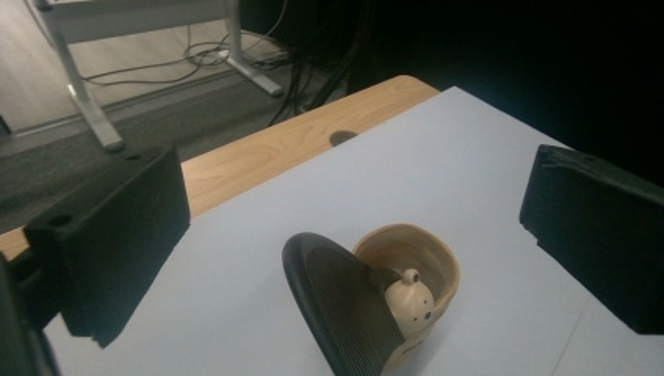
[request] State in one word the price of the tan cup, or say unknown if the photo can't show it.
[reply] Unknown
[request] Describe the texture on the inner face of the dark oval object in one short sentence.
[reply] It is covered with fine parallel ridges.
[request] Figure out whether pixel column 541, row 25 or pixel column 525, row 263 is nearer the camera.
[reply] Pixel column 525, row 263 is closer.
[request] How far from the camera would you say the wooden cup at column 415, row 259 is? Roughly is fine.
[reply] Roughly 258 mm from the viewpoint.
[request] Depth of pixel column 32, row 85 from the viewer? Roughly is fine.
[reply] Approximately 1448 mm.
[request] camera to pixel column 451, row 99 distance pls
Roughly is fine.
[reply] It's about 553 mm away.
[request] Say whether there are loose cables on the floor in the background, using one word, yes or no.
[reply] Yes
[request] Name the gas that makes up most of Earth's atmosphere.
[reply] Nitrogen
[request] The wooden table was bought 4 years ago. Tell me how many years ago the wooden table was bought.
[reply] 4 years ago
